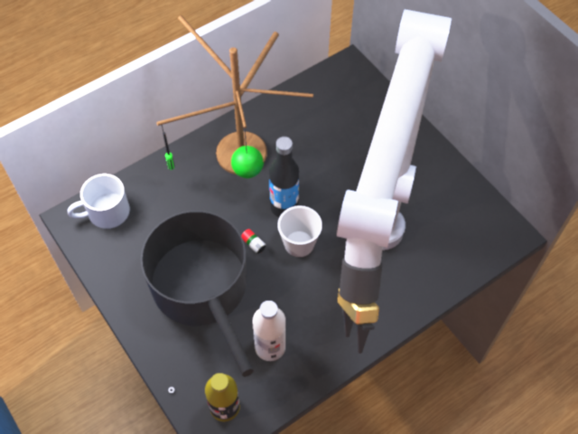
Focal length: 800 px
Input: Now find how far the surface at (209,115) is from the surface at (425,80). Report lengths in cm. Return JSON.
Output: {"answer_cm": 84}
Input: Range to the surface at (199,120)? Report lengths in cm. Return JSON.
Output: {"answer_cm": 201}
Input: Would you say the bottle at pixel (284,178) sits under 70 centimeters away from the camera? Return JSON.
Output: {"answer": false}
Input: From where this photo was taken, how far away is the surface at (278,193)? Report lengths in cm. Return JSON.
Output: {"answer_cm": 162}
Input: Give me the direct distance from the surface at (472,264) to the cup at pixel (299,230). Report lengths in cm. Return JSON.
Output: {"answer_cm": 37}
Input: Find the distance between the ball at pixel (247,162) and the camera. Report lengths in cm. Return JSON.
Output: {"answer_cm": 160}
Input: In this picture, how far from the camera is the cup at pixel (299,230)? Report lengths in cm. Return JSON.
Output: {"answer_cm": 168}
